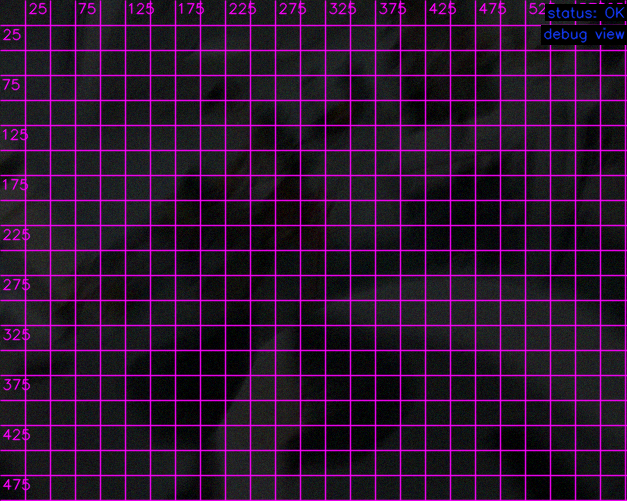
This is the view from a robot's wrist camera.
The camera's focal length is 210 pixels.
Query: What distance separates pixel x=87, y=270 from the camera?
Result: 1.80 m
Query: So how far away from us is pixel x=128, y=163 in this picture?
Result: 2.39 m
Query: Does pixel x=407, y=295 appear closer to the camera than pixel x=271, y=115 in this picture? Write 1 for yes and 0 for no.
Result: 1
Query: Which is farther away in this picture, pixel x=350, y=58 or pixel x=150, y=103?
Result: Pixel x=350, y=58
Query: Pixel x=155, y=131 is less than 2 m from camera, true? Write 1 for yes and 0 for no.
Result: 0
